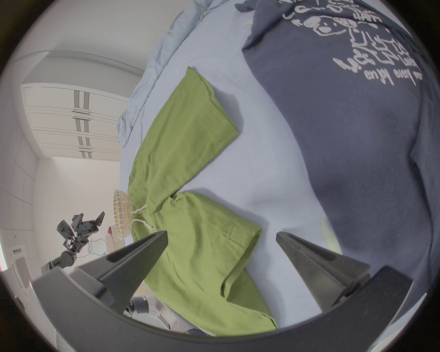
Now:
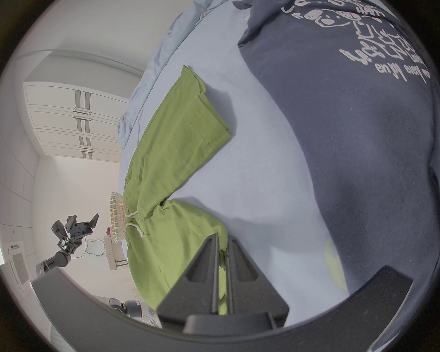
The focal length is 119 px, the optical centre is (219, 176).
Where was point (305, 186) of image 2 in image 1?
[301, 173]
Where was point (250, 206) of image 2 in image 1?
[257, 191]
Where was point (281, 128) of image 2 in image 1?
[281, 127]
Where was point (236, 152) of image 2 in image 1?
[244, 147]
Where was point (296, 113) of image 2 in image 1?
[293, 115]
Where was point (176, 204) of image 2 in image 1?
[190, 194]
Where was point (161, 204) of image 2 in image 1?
[172, 196]
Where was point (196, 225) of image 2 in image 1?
[210, 211]
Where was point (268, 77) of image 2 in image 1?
[270, 84]
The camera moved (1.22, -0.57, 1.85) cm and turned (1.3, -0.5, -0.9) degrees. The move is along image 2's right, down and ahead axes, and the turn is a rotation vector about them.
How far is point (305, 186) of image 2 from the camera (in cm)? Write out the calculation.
Match in image 1: (301, 173)
Lens distortion: too large to triangulate
Estimated depth ≈ 6.5 cm
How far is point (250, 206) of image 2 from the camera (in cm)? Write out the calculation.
Match in image 1: (257, 191)
Lens distortion: small
With the camera's turn undone = (257, 191) rotated by (-1.3, 0.5, 0.9) degrees = (258, 194)
Parallax in y = 194 - 206 = -12 px
Pixels from centre = 194 - 176 = 18 px
Depth = (focal length × move down - pixels from centre × move ahead) / parallax = (119 × (-0.57) - 18 × 1.85) / (-12) = (-67.83 - 33.3) / (-12) = -101.13 / (-12) = 8.4 cm
